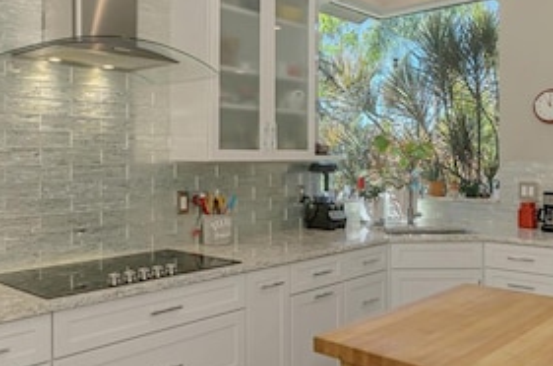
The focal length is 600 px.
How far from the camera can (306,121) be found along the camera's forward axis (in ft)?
11.7

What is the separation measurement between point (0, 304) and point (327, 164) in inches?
98.0

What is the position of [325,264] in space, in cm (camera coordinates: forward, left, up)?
(314, -25, -42)

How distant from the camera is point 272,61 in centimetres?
331

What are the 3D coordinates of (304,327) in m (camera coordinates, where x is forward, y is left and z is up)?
(3.02, -0.14, -0.71)

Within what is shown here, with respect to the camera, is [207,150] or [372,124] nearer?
[207,150]

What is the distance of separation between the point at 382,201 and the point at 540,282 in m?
1.23

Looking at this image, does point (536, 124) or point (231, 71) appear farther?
point (536, 124)

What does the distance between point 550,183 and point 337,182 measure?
140 cm

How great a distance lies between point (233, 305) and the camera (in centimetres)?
265

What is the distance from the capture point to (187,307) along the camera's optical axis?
8.02ft

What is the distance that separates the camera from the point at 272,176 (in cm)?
376

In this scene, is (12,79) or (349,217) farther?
(349,217)

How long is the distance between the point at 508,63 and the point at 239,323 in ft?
8.51

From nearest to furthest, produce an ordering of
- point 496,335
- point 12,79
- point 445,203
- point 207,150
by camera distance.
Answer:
1. point 496,335
2. point 12,79
3. point 207,150
4. point 445,203

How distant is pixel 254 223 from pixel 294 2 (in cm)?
131

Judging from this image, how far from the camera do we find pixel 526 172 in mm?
3954

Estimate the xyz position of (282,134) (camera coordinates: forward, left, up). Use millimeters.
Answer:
(3419, -34, 276)

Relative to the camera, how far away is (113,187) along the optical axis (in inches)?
113

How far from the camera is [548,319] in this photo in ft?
6.00

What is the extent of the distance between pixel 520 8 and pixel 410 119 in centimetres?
108

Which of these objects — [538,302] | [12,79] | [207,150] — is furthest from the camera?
[207,150]

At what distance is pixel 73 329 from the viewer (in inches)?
81.2
